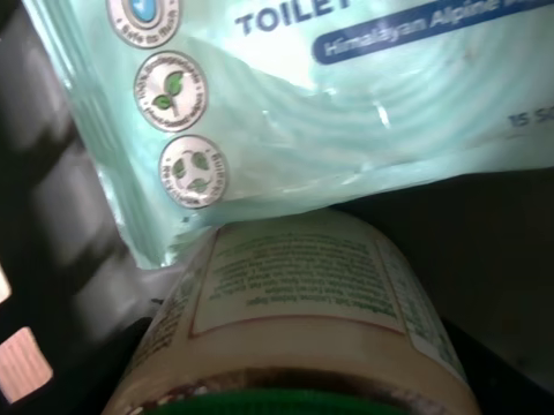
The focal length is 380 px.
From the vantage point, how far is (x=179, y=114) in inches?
2.84

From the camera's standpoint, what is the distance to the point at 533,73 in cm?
5.2

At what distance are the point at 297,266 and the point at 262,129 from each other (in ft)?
0.086

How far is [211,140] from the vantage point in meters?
0.073

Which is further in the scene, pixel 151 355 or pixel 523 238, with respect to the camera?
pixel 523 238

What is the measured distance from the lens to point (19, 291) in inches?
4.09

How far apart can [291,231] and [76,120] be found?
53 mm

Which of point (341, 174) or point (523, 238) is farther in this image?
point (523, 238)

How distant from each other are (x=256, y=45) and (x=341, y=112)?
1.9cm

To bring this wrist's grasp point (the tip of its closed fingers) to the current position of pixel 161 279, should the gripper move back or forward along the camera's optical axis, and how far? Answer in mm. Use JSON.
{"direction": "forward", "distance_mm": 23}

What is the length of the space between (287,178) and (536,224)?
2.70 inches

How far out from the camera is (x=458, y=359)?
0.069m

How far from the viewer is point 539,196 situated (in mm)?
91

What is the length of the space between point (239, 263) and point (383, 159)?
34 millimetres

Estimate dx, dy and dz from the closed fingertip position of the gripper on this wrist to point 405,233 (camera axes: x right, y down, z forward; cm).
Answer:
(3.4, -2.7, 0.5)

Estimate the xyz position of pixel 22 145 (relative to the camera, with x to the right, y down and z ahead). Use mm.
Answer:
(-69, -17, 102)

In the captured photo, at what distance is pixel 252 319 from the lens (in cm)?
6.1

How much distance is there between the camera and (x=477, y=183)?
0.093 m

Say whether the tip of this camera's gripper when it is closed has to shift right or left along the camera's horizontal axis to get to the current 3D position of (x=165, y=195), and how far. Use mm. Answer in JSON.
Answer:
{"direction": "left", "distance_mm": 24}

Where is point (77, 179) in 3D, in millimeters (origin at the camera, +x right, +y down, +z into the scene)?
(-57, -8, 108)

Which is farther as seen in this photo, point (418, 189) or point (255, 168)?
point (418, 189)

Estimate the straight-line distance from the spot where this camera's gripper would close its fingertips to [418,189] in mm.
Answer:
52

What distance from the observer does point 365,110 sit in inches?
2.42

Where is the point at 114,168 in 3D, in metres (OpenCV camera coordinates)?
(-0.036, -0.008, 0.083)

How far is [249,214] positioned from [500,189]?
0.207 ft
